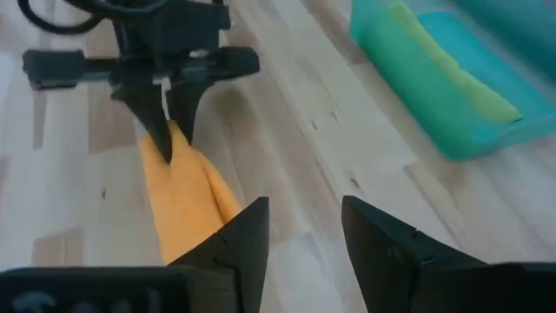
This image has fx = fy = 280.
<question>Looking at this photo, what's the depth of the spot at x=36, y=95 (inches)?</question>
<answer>Estimated at 12.8 in.</answer>
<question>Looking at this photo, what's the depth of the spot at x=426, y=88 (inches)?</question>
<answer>Estimated at 11.1 in.</answer>
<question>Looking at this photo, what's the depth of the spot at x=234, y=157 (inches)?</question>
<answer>Estimated at 11.2 in.</answer>
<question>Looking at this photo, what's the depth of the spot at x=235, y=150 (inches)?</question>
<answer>Estimated at 11.4 in.</answer>
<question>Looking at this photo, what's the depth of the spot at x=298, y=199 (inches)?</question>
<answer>Estimated at 10.3 in.</answer>
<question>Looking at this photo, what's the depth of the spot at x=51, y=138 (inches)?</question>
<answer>Estimated at 11.5 in.</answer>
